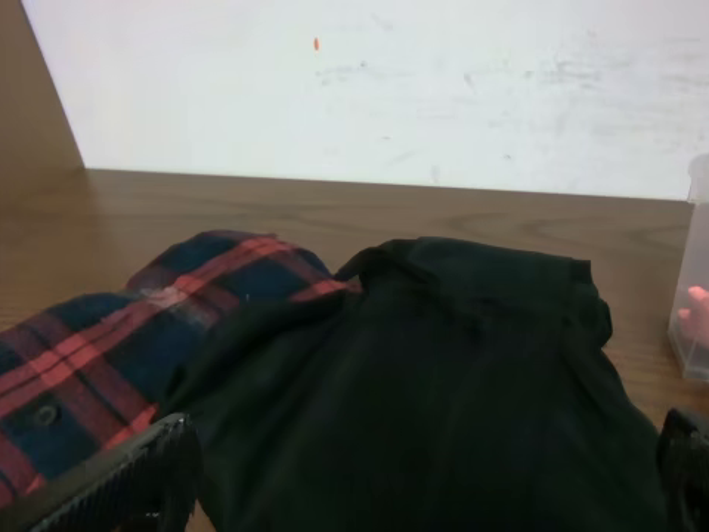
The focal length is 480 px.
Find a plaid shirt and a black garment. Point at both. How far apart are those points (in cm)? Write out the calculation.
Plaid shirt: pixel (77, 355), depth ≈ 27.0 cm
Black garment: pixel (432, 386), depth ≈ 27.2 cm
Difference across the image ≈ 20.2 cm
Depth difference = 27.2 − 27.0 = 0.2 cm
Straight-line distance = √(difference across the image² + depth difference²) = √(20.2² + 0.2²) = 20.2 cm
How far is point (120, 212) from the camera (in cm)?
54.5
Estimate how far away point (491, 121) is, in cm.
56.1
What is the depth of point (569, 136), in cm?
55.9
